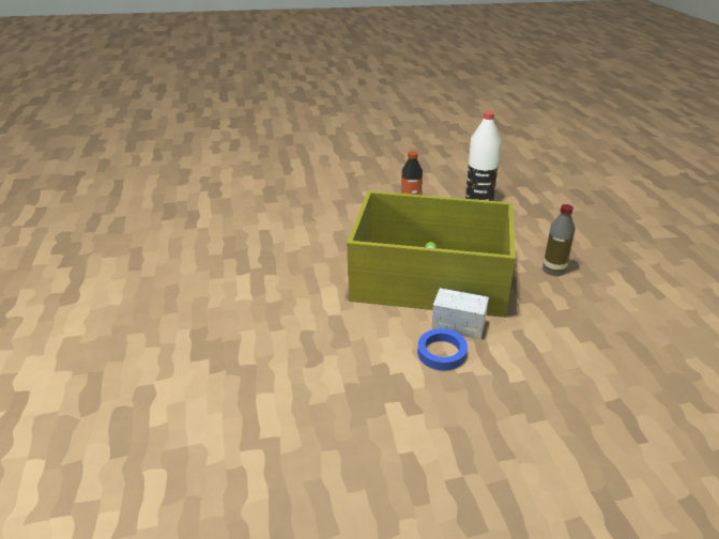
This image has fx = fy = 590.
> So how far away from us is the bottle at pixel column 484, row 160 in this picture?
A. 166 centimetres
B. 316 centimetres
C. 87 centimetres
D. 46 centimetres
A
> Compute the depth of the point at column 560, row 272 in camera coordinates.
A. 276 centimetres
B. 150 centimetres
B
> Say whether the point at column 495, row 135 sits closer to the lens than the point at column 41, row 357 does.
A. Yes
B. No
B
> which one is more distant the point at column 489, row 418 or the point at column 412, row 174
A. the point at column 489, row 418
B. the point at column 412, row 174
B
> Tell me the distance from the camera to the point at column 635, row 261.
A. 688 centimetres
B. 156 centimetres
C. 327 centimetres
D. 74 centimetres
B
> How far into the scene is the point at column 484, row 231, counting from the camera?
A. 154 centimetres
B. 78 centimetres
A
